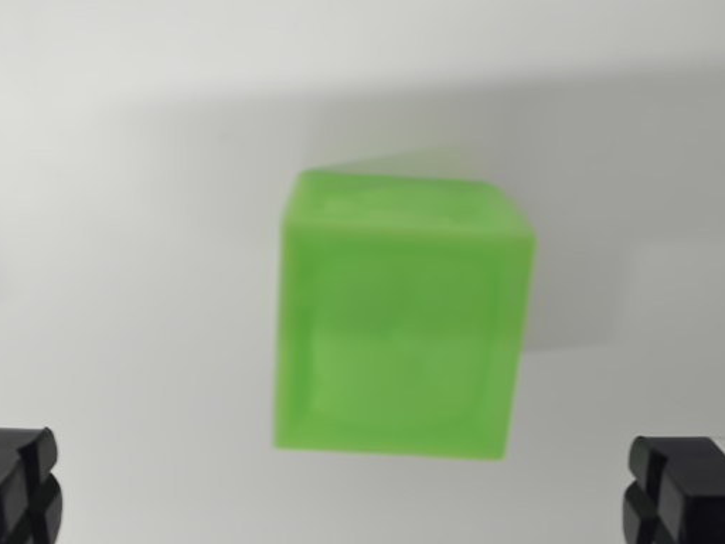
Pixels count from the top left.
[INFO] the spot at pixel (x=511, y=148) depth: 19.5 centimeters
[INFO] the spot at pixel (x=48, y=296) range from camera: 20.7 centimeters
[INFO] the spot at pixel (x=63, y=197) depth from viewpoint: 19.8 centimeters
